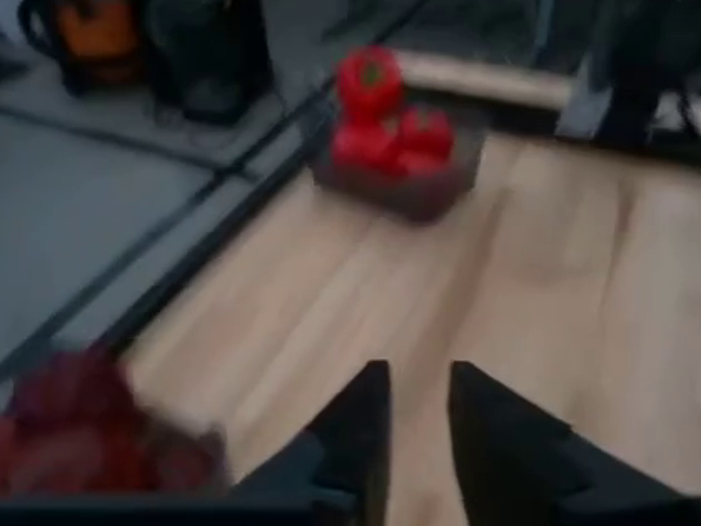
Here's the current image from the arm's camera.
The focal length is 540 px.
Give me the depth of the red pepper near x=368, y=72. I need it in mm. Just the number. Answer: 611
What width must the gripper clear to close on the red pepper near x=368, y=72? I need it in mm. Just the number. Answer: 76
